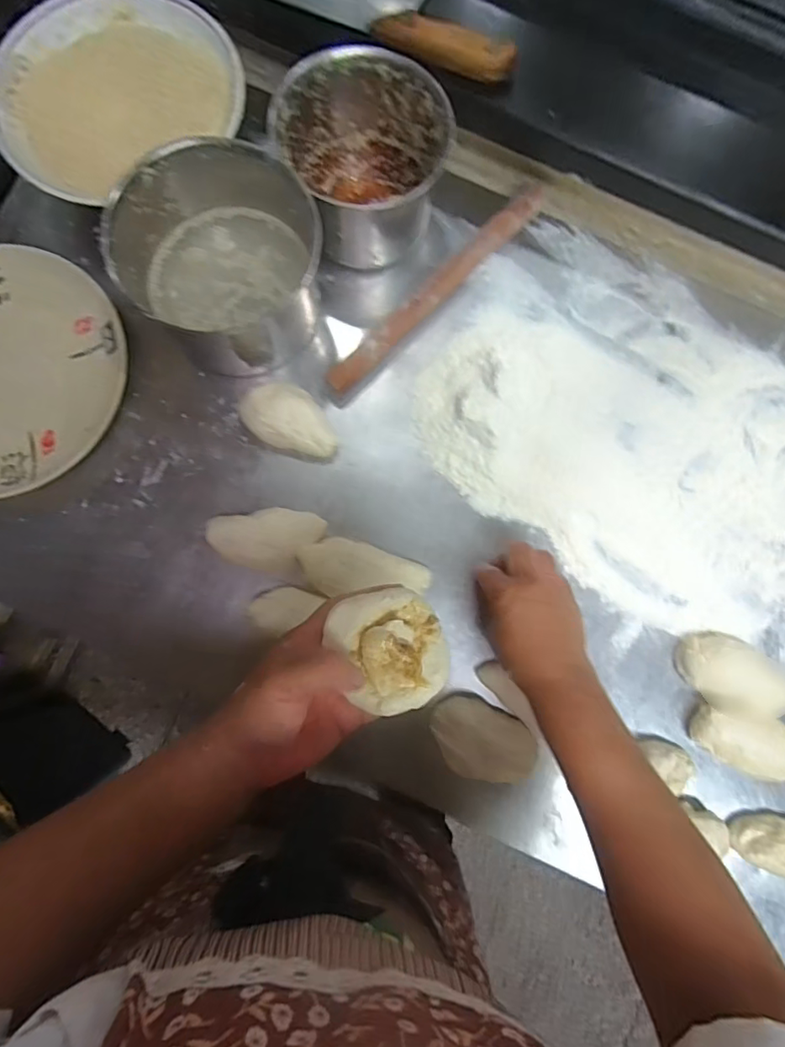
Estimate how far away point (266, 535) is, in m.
0.491
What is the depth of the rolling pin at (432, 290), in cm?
53.5
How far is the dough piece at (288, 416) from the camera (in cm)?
51.5
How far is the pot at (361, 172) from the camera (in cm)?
51.3
